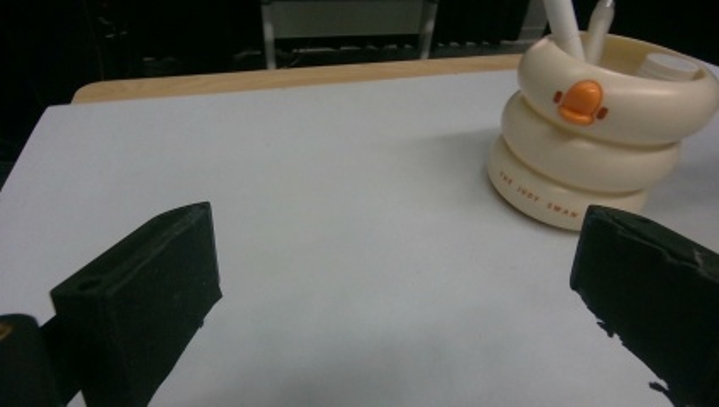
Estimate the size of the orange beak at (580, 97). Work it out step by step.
Actual span ≈ 2.1 cm
Endpoints: (574, 123), (585, 80)
Span in the image = √((585 − 574)² + (123 − 80)²) = 44 px
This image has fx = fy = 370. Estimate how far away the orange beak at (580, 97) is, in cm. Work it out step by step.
Distance = focal length × actual span / span in the image = 370 × 2.1 / 44 = 17.7 cm
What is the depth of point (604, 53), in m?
0.24
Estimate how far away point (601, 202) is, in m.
0.21
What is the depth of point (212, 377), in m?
0.15
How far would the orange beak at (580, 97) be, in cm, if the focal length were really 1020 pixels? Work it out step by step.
Distance = focal length × actual span / span in the image = 1020 × 2.1 / 44 = 48.7 cm
